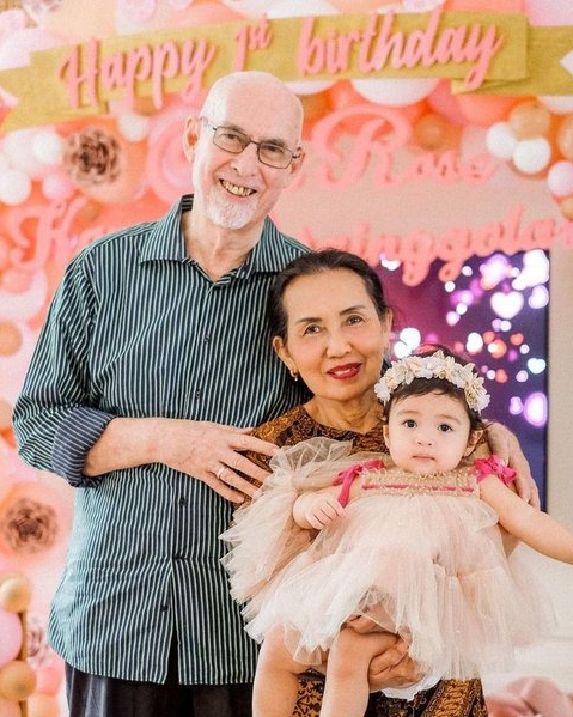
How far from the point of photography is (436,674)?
5.79ft

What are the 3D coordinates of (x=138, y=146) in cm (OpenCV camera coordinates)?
(-39, -56, 313)

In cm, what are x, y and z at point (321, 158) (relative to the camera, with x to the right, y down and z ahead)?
(9, -51, 301)

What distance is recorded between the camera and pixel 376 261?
10.4 feet

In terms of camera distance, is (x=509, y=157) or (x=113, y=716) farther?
(x=509, y=157)

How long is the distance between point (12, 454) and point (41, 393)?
1.23m

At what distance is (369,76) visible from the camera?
290 cm

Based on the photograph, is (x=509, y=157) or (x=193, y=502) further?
(x=509, y=157)

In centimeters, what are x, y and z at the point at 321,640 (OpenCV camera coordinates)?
(5, 42, 174)

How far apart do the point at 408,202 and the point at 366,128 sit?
580mm

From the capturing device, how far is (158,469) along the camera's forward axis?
2062 mm

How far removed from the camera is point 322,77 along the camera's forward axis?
2.93 m

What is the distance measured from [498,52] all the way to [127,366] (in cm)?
130

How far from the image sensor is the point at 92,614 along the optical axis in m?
2.07

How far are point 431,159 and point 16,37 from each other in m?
1.16

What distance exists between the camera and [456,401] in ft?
6.27

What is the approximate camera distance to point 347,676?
1734 millimetres

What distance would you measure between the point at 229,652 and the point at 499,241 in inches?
56.0

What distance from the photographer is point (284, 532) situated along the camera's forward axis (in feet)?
6.25

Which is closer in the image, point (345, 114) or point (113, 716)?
point (113, 716)

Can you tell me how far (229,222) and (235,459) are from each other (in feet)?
1.38
